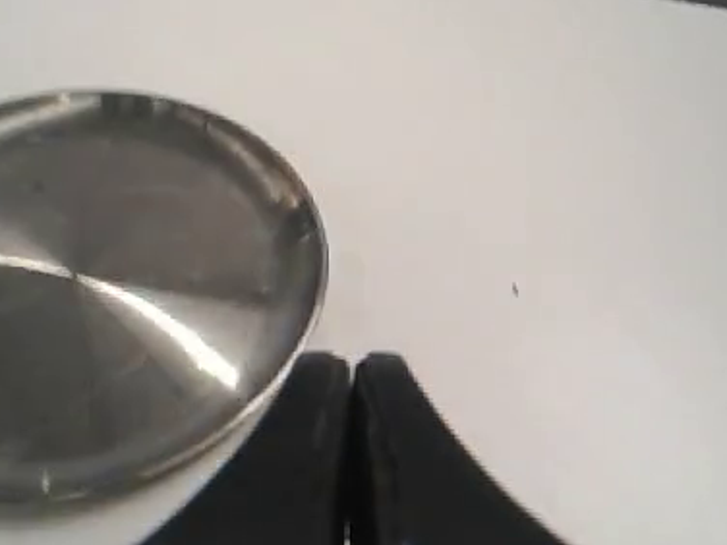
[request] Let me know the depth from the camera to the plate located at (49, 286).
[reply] 19.2 in.
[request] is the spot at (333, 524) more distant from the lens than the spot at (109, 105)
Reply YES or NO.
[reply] NO.
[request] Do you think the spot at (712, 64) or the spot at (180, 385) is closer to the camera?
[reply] The spot at (180, 385).
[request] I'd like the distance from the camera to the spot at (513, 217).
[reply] 21.4 in.
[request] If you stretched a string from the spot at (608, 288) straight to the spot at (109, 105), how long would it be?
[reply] 12.0 in.
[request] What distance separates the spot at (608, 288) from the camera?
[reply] 20.4 in.
